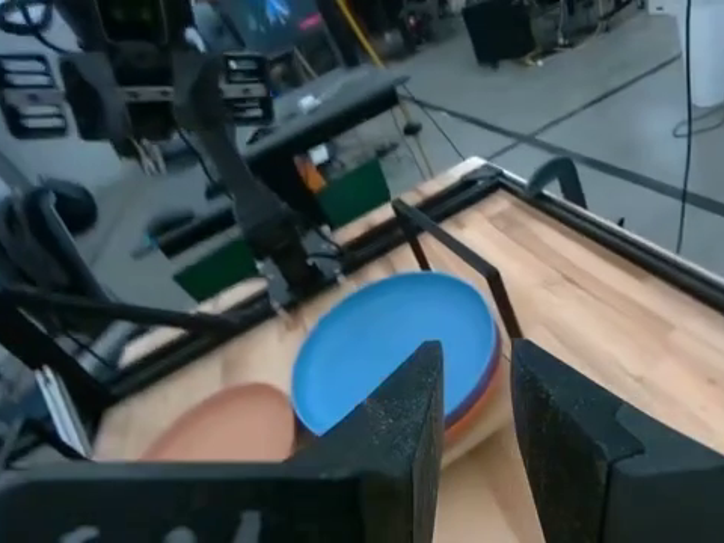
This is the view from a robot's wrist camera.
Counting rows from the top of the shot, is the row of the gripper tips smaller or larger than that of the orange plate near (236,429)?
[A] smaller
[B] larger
[A]
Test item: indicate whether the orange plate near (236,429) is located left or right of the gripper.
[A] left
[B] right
[A]
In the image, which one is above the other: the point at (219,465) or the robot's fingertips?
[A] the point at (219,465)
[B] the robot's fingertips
[B]
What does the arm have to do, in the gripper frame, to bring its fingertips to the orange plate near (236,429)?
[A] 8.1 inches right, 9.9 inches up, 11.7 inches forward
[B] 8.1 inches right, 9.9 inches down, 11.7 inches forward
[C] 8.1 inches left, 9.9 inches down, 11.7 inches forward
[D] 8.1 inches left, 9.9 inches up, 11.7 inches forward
[C]
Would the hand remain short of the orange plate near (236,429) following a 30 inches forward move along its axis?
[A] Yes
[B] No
[B]
